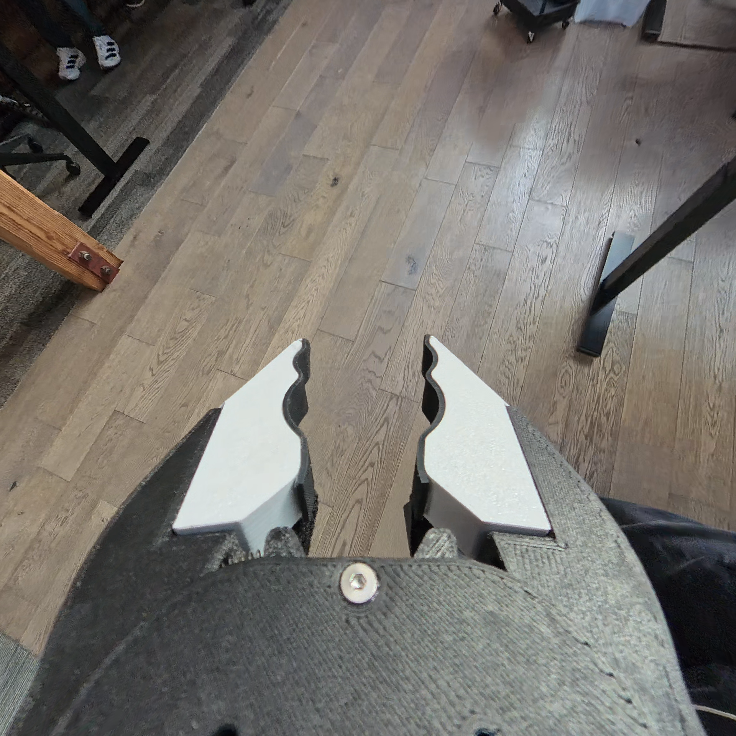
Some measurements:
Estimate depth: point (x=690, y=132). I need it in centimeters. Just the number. 142.0
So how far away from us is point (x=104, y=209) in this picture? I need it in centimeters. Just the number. 165.2
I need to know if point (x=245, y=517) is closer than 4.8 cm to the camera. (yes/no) no
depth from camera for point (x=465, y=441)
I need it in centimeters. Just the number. 8.1
